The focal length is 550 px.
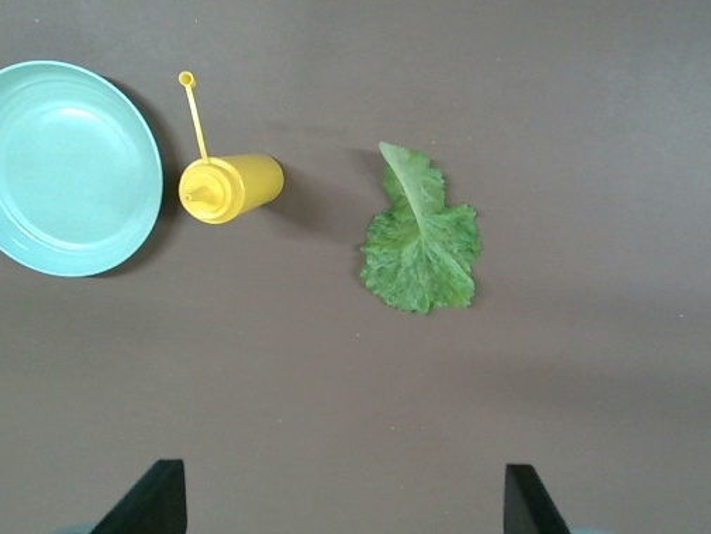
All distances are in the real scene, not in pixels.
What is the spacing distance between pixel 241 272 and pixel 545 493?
0.459 metres

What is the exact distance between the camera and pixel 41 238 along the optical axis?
0.557 meters

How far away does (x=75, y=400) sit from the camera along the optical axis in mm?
602

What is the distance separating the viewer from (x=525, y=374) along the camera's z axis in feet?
1.802

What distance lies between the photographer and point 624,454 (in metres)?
0.558

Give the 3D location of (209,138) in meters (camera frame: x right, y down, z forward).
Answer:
(-0.139, -0.122, 0.530)

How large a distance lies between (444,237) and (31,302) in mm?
431

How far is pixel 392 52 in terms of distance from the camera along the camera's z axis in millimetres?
497

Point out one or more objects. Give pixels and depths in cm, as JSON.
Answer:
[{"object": "mint-green plate", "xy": [57, 169], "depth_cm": 54.4}]

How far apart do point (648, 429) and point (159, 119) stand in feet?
1.913

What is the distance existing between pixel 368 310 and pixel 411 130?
0.181m

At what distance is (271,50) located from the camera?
0.507 meters

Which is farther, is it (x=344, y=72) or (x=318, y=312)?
(x=318, y=312)

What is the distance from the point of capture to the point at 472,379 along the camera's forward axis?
0.556 metres

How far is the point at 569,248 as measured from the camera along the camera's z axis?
51.9cm

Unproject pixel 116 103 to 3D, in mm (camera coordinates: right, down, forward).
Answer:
(-220, -151, 516)

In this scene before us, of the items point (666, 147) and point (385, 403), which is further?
point (385, 403)

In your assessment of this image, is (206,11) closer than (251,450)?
Yes
